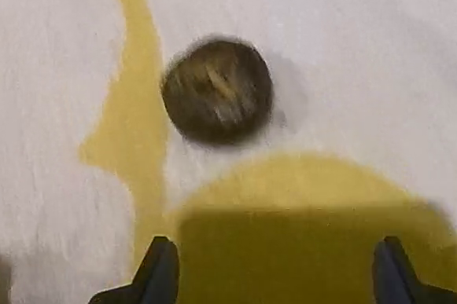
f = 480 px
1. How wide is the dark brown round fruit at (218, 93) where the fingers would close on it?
4 centimeters
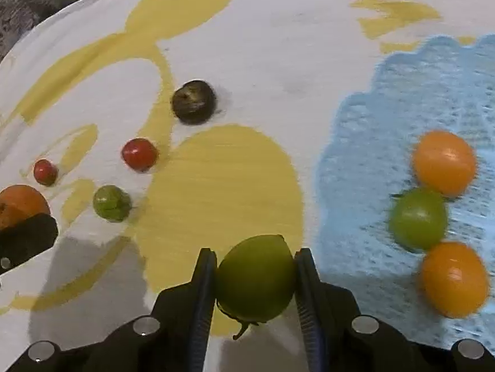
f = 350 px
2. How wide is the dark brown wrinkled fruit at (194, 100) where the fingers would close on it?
4 centimeters
